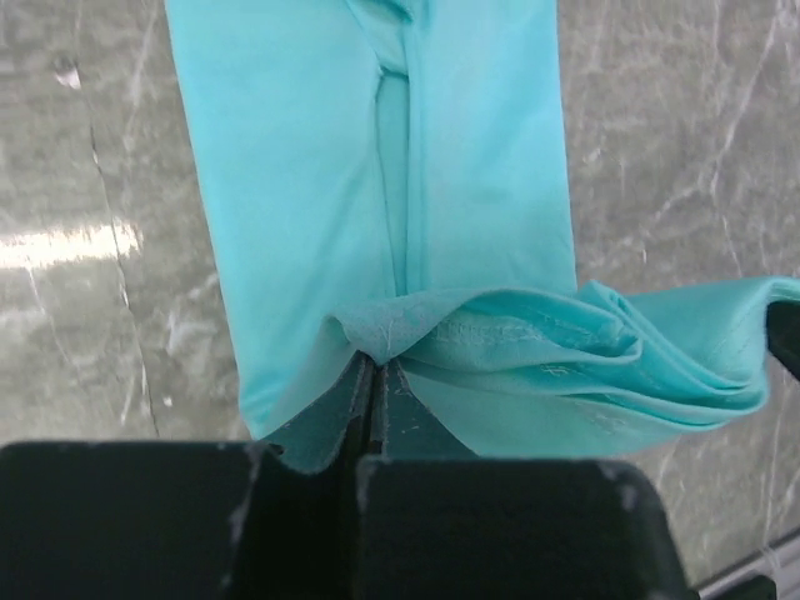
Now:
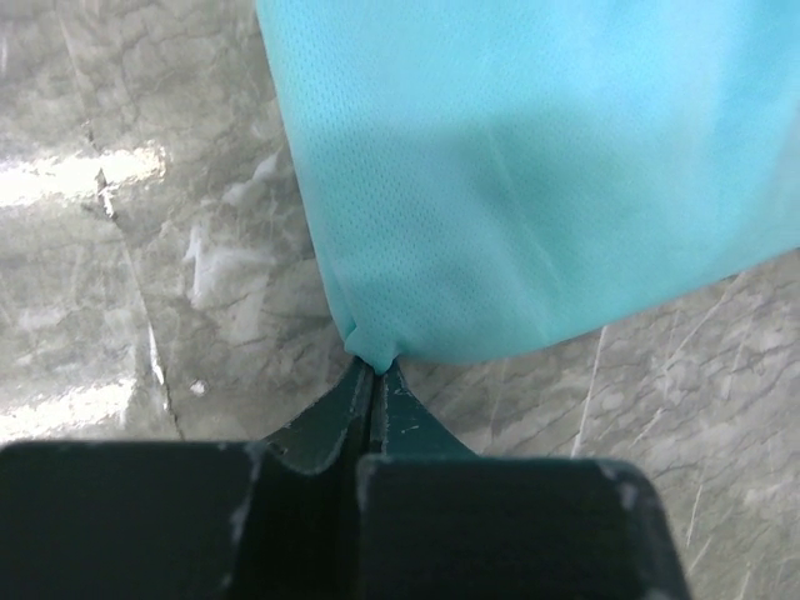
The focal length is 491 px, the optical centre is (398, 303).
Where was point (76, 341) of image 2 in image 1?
[102, 373]
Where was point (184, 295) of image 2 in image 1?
[163, 348]
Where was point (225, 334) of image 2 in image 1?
[186, 370]
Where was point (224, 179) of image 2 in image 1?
[189, 286]
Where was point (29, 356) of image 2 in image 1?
[75, 381]
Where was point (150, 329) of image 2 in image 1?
[143, 367]
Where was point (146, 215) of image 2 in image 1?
[147, 305]
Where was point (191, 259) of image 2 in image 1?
[169, 329]
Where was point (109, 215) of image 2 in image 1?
[126, 305]
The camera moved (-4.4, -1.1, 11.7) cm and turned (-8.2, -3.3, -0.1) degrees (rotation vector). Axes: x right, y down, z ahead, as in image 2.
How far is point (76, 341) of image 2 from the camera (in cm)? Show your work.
Same point in image 1: (102, 373)
Lens distortion: small
With the camera's turn undone = (102, 373) rotated by (8.2, 3.3, 0.1) degrees = (142, 301)
Shift in x = 142 − 76 = 66 px
Pixels from centre = 142 − 398 = -256 px
Depth = (focal length × move right − pixels from centre × move ahead) ÷ shift = (491 × (-4.4) − (-256) × 11.7) ÷ 66 = (-2160.4 − (-2995.2)) ÷ 66 = 834.8 ÷ 66 = 12.6 cm
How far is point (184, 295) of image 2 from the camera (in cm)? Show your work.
Same point in image 1: (163, 348)
Lens distortion: small
With the camera's turn undone = (163, 348) rotated by (8.2, 3.3, 0.1) degrees = (197, 277)
Shift in y = 277 − 295 = -18 px
Pixels from centre = 277 − 303 = -26 px
Depth = (focal length × move down − pixels from centre × move ahead) ÷ shift = (491 × (-1.1) − (-26) × 11.7) ÷ (-18) = (-540.1 − (-304.2)) ÷ (-18) = -235.9 ÷ (-18) = 13.1 cm
